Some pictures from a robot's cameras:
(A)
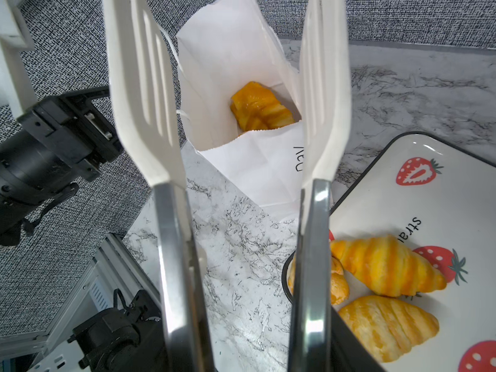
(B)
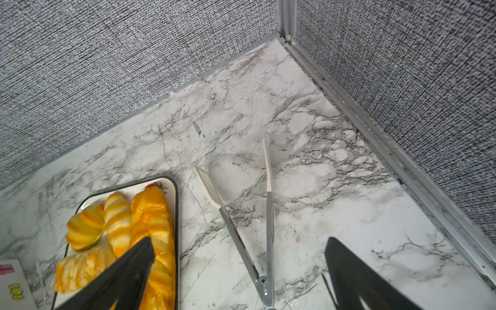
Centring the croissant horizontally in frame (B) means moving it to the right.
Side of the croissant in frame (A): right.
